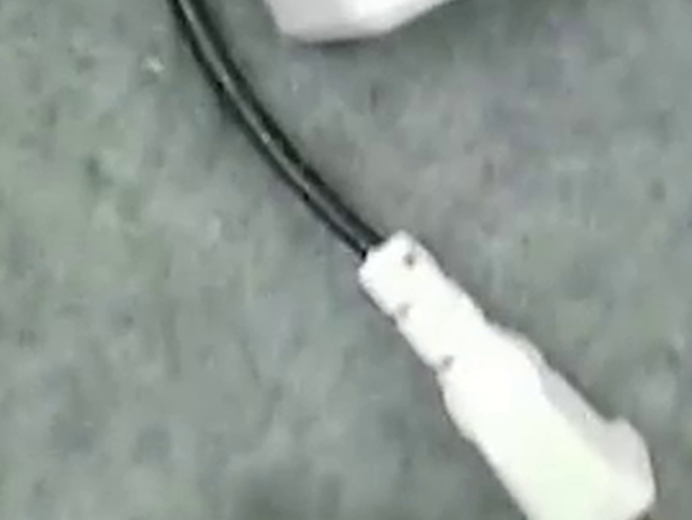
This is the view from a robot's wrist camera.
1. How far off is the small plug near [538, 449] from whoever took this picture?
13.4 cm
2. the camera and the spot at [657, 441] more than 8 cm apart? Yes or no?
yes
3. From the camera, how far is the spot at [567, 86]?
15.1 cm
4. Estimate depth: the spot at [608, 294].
15.2 cm
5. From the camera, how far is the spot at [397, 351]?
14.8 cm
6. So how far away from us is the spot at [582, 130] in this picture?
15.2 cm
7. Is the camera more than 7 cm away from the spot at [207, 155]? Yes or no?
yes
